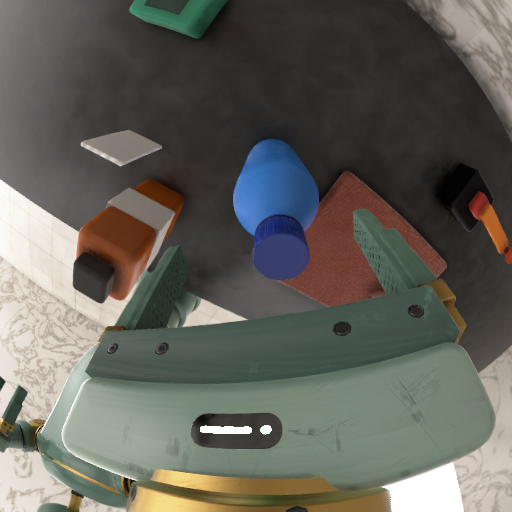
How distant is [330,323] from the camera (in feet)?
0.194

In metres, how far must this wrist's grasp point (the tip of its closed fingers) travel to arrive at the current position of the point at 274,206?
0.026

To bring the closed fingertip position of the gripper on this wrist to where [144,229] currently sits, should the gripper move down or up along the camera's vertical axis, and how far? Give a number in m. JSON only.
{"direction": "up", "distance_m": 0.023}

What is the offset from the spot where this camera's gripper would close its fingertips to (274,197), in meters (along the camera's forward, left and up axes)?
(0.013, -0.006, 0.031)

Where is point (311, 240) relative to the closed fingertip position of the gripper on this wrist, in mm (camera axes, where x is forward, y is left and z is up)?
(260, -89, 17)

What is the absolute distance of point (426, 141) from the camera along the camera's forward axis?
31.6 cm

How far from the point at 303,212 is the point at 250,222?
39 millimetres

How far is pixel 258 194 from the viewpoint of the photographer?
173 millimetres

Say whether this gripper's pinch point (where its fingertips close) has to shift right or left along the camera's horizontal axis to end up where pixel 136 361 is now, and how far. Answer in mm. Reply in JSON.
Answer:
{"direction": "left", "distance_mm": 42}

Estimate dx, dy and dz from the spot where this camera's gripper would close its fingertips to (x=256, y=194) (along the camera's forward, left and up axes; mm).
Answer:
(23, 6, 35)

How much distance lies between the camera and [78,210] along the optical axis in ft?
1.356

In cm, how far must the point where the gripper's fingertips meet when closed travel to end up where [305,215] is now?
4.3

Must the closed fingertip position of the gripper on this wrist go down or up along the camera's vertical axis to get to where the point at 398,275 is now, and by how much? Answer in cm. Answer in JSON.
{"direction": "down", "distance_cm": 1.7}

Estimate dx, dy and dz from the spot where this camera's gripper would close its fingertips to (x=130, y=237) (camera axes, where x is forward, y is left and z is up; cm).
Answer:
(9.8, 14.7, 1.1)

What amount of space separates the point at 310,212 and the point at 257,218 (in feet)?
0.148

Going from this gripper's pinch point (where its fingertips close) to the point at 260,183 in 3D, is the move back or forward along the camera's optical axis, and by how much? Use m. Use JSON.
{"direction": "forward", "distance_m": 0.025}

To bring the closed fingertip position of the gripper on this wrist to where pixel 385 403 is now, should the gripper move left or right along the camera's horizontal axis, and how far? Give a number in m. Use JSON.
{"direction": "right", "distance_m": 0.019}

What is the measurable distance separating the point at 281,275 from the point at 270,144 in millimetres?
201

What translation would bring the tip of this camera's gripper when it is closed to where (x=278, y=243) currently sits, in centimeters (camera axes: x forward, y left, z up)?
(-2.3, -0.6, -0.3)

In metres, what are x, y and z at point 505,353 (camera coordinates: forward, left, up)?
(1.090, -1.941, -0.758)
